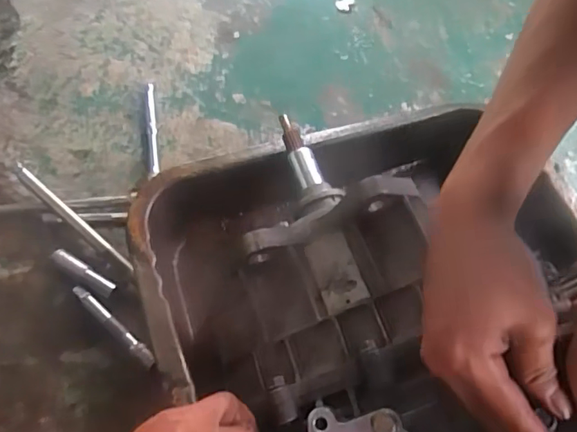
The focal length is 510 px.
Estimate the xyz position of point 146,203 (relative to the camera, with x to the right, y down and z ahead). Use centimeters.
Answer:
(-13.8, -1.2, 49.9)

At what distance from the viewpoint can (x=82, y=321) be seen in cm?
53.5

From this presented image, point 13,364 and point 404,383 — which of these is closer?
point 404,383

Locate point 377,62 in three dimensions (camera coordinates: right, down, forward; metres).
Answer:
(0.132, -0.228, 0.757)

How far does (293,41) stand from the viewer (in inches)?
29.91

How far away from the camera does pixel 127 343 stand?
1.694ft

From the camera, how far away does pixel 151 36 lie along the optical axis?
0.739m

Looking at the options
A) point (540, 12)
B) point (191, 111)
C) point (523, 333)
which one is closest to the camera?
point (523, 333)

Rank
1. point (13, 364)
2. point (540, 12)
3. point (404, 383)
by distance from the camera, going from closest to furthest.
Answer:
1. point (540, 12)
2. point (404, 383)
3. point (13, 364)

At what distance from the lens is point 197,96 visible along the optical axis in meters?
0.700

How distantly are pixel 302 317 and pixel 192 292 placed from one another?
21.2 centimetres

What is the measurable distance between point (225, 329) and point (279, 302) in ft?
0.178

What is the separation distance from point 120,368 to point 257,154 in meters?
0.260

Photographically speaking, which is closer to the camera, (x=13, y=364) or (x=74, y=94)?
(x=13, y=364)

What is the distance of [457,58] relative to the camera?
76.0cm

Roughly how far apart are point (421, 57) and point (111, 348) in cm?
58.5

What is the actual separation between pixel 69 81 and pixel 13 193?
18.4 centimetres

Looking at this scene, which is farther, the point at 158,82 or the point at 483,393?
the point at 158,82

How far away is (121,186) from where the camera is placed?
2.038 feet

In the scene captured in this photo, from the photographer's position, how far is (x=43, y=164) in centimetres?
63.4

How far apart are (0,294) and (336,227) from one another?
38.6 centimetres

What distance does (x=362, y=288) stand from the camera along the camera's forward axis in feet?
1.268

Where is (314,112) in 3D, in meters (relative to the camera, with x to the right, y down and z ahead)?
(0.036, -0.143, 0.705)
